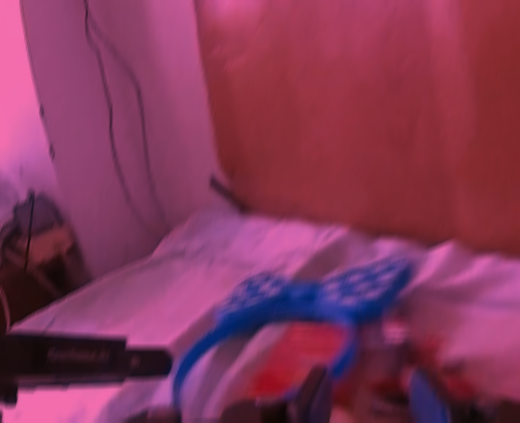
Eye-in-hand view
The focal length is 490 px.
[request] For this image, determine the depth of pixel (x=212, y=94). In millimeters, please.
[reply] roughly 611mm
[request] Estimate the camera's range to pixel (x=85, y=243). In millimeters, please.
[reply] roughly 767mm
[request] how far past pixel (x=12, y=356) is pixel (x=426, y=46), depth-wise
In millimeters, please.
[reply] roughly 194mm
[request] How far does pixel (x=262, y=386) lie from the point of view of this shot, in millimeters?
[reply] roughly 254mm
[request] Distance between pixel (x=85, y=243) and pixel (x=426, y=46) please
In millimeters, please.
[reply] roughly 606mm
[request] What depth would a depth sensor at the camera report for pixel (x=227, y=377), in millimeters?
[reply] roughly 291mm
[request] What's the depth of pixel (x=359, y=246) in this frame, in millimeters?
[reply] roughly 463mm
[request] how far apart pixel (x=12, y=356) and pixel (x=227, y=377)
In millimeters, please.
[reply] roughly 146mm
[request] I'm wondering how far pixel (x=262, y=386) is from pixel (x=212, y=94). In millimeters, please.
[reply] roughly 436mm
